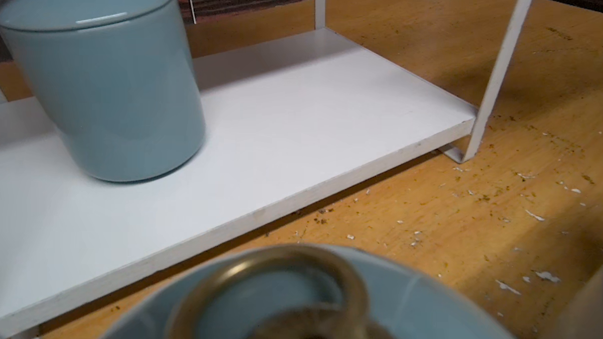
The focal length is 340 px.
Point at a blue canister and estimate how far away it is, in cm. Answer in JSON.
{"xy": [85, 14], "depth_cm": 12.8}
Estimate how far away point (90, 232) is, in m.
0.157
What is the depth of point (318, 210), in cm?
21.6
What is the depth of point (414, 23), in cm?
44.5
